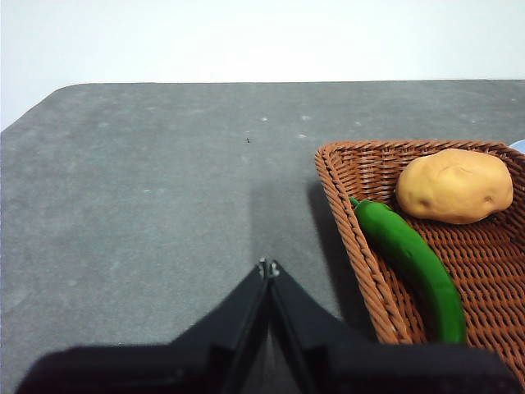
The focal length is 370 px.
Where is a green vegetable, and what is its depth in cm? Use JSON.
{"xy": [399, 244], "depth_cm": 26.7}
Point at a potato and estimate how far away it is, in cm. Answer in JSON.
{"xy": [456, 186], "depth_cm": 29.8}
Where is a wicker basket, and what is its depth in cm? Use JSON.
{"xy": [481, 254], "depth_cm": 29.9}
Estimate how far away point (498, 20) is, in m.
0.73
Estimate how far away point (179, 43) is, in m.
0.69
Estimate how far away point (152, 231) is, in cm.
33.7
